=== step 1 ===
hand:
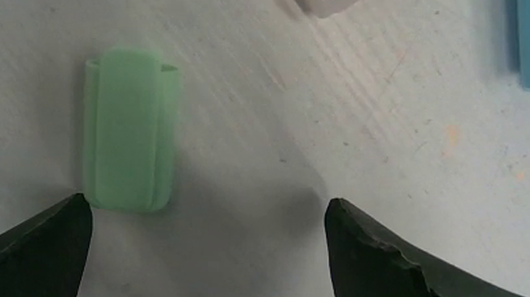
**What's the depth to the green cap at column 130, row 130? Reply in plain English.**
Looking through the camera, the green cap at column 130, row 130 is about 138 mm away.

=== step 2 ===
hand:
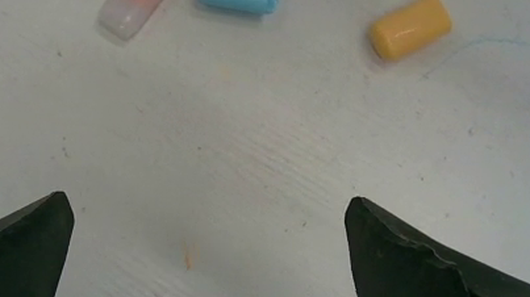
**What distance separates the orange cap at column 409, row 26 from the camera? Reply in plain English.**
The distance between the lens and the orange cap at column 409, row 26 is 274 mm.

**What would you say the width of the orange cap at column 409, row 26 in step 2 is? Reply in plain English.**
The orange cap at column 409, row 26 in step 2 is approximately 24 mm in width.

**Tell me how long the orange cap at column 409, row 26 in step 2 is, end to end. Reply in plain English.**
A ruler laid along the orange cap at column 409, row 26 in step 2 would read about 44 mm.

